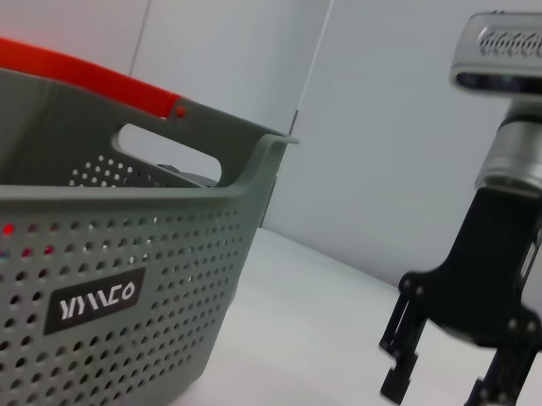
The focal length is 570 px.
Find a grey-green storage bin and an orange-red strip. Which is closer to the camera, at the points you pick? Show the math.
Grey-green storage bin: at (118, 273), depth ≈ 27.7 cm
Orange-red strip: at (22, 57), depth ≈ 47.7 cm
Depths: 27.7 < 47.7
Closer: grey-green storage bin
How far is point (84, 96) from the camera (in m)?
0.506
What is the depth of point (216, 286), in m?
0.378
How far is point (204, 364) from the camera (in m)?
0.415
